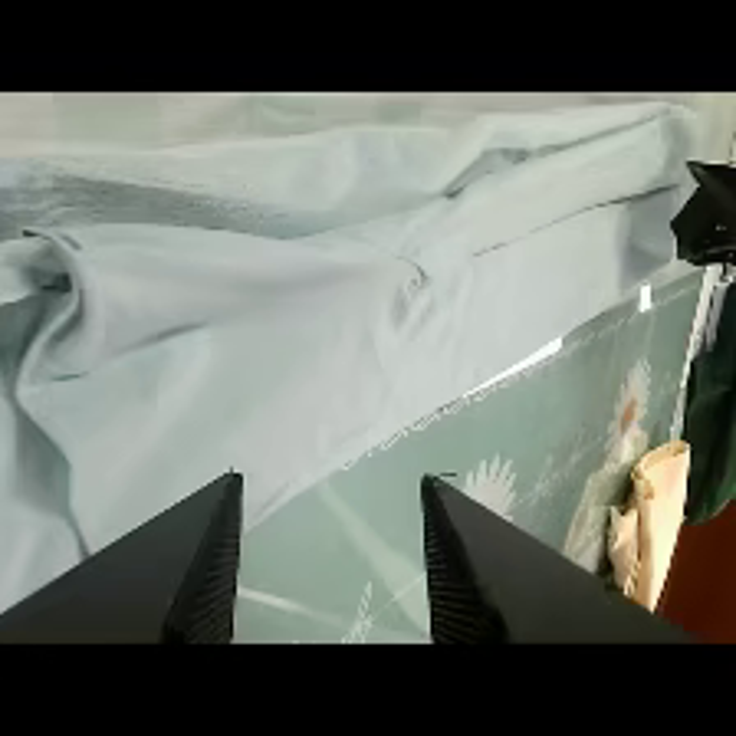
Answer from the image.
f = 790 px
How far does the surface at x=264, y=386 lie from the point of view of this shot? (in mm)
The distance from the camera to the surface at x=264, y=386 is 341 mm.
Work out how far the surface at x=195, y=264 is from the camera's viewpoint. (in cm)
The surface at x=195, y=264 lies at roughly 29.0 cm from the camera.
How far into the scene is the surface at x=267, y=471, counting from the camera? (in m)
The camera sees the surface at x=267, y=471 at a depth of 0.359 m.
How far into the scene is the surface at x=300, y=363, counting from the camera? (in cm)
Seen from the camera, the surface at x=300, y=363 lies at a depth of 35.5 cm.
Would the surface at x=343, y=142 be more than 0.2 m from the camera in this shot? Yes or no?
yes
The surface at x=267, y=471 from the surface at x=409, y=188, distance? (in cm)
The surface at x=267, y=471 and the surface at x=409, y=188 are 15.2 cm apart.
